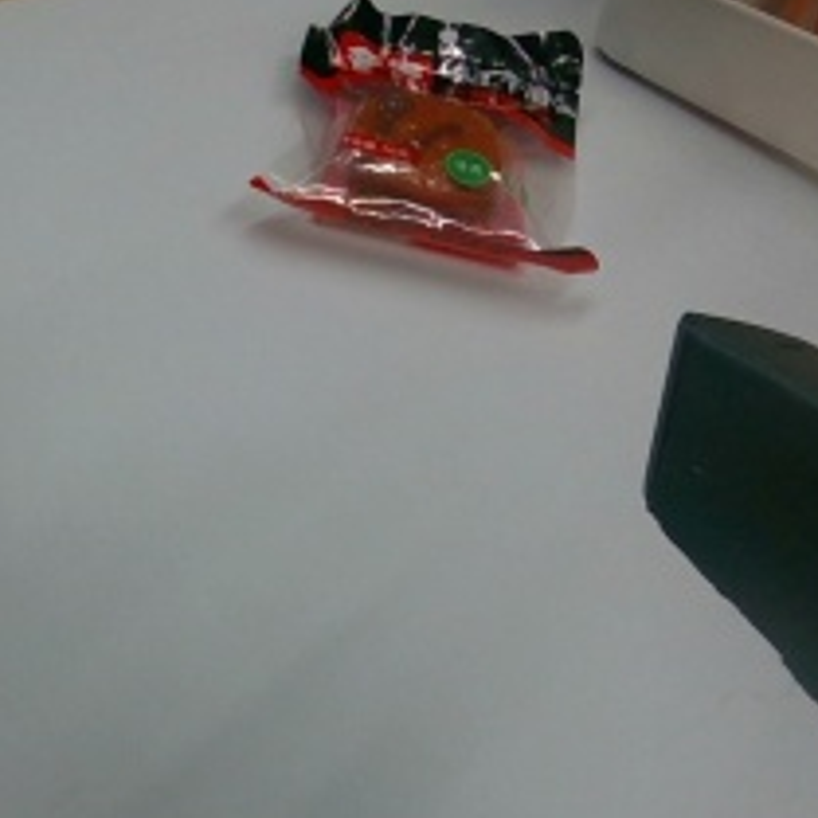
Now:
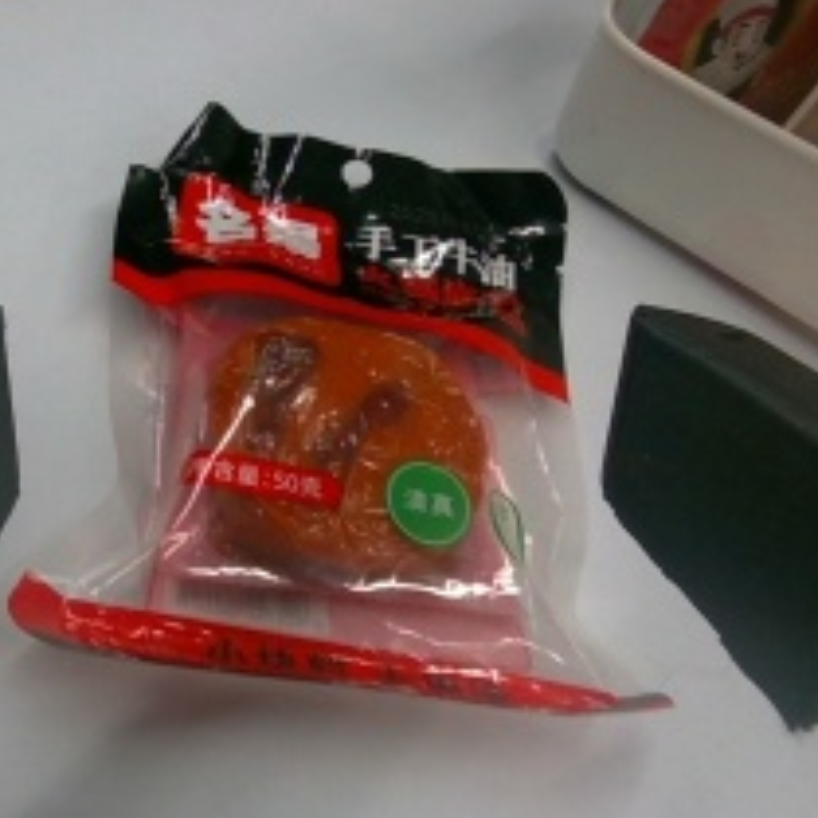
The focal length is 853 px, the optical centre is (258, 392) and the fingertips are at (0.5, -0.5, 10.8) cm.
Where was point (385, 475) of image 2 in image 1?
[446, 154]
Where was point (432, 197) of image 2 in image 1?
[495, 49]
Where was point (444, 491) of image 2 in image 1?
[478, 163]
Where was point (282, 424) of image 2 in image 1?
[389, 127]
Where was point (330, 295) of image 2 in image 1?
[426, 89]
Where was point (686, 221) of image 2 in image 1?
[680, 76]
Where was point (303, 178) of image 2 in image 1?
[414, 37]
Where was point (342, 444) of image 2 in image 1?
[421, 137]
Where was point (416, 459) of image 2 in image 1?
[464, 148]
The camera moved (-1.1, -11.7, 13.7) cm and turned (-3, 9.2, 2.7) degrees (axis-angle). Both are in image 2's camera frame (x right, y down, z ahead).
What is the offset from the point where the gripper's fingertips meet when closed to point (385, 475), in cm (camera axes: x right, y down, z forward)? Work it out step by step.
In image 1: (446, 154)
Lens distortion: small
Corrected for the turn = (446, 154) rotated by (3, -9.2, -2.7) degrees = (296, 105)
Shift in y = 105 - 475 = -370 px
Pixels from centre = 105 - 392 = -287 px
Depth = (focal length × move down - pixels from centre × move ahead) / shift = (853 × (-11.7) - (-287) × 13.7) / (-370) = (-9980.1 - (-3931.9)) / (-370) = -6048.2 / (-370) = 16.3 cm
Right of the camera = (x - centre x) × depth / focal length = (385 - 258) × 16.3 / 853 = 2.4 cm
Down from the camera = (y - centre y) × depth / focal length = (475 - 392) × 16.3 / 853 = 1.6 cm
Offset = (right, down, depth) - fingertips = (2.4, 1.6, 16.3) - (0.5, -0.5, 10.8) = (1.9, 2.1, 5.5) cm
If I closed now, would that point be between the fingertips? no
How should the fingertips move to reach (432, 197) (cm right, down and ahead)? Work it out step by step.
In image 1: (495, 49)
Lens distortion: small
Corrected for the turn = (495, 49) rotated by (3, -9.2, -2.7) degrees = (339, -1)
Shift in y = -1 - 197 = -198 px
Pixels from centre = -1 - 392 = -393 px
Depth = (focal length × move down - pixels from centre × move ahead) / shift = (853 × (-11.7) - (-393) × 13.7) / (-198) = (-9980.1 - (-5384.1)) / (-198) = -4596 / (-198) = 23.2 cm
Right of the camera = (x - centre x) × depth / focal length = (432 - 258) × 23.2 / 853 = 4.7 cm
Down from the camera = (y - centre y) × depth / focal length = (197 - 392) × 23.2 / 853 = -5.3 cm
Offset = (right, down, depth) - fingertips = (4.7, -5.3, 23.2) - (0.5, -0.5, 10.8) = (4.2, -4.8, 12.4) cm
If I closed now, would that point be between the fingertips? no
